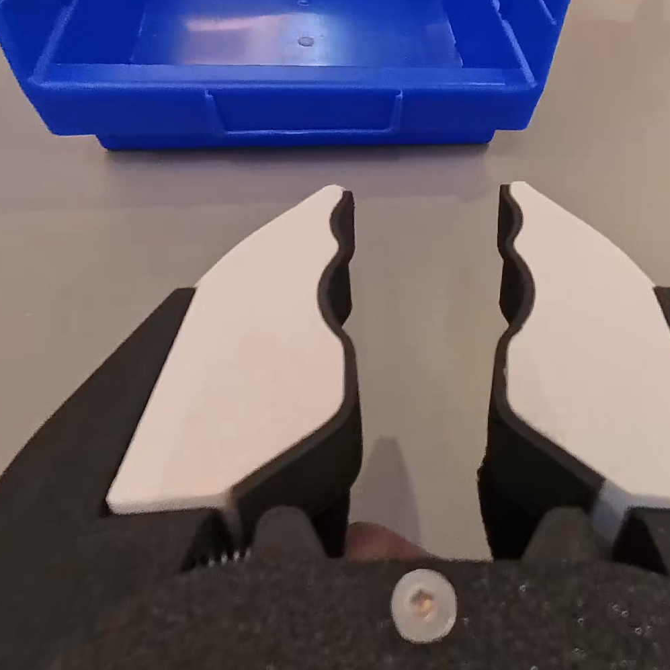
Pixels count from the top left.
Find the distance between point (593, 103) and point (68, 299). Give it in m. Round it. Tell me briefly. Somewhere around 0.28 m.
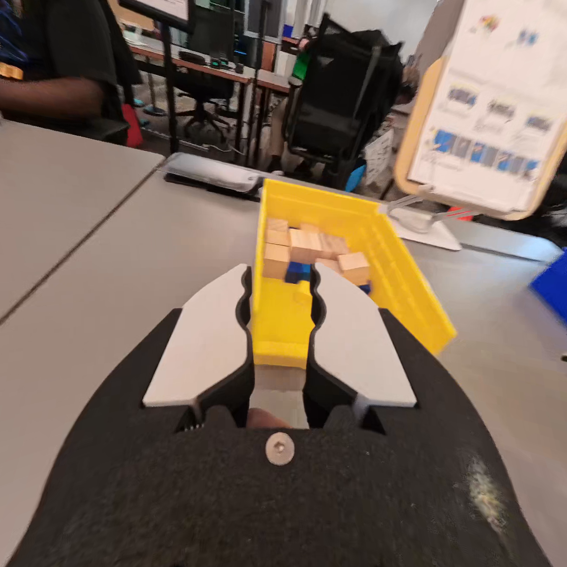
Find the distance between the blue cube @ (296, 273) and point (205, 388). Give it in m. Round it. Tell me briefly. Somewhere around 0.31 m.
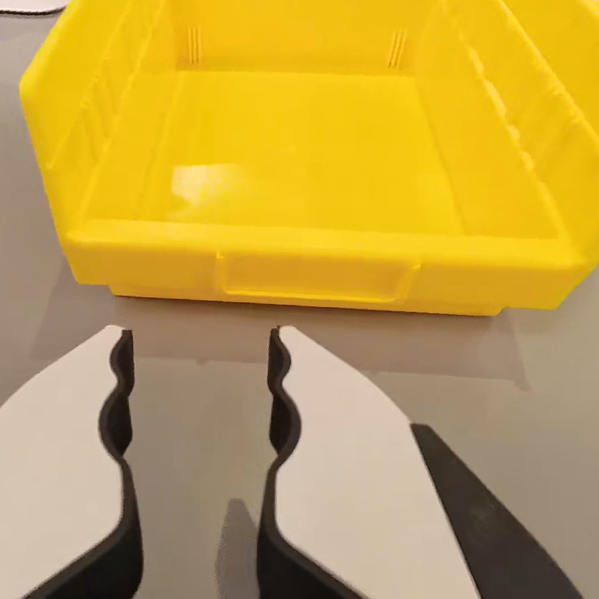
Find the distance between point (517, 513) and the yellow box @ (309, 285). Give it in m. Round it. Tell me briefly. Somewhere around 0.12 m.
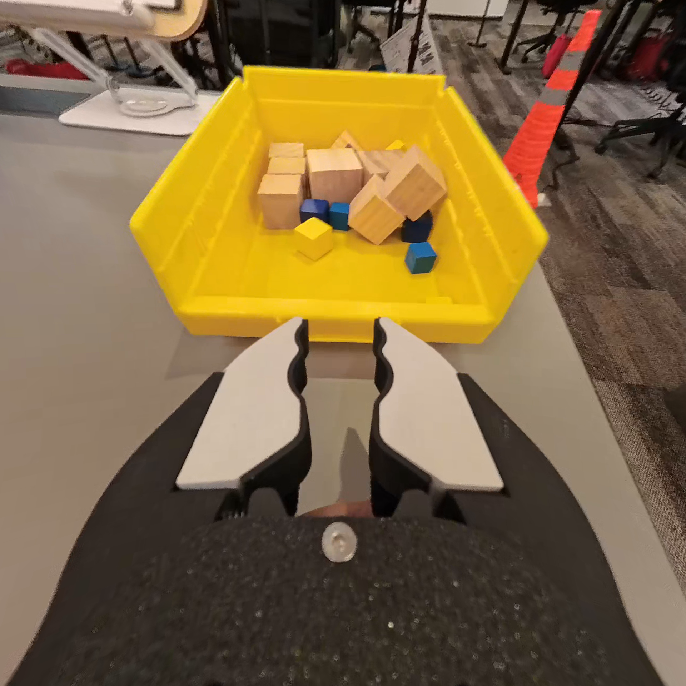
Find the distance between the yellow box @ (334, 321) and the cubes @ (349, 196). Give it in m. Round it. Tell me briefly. Somewhere around 0.19 m.
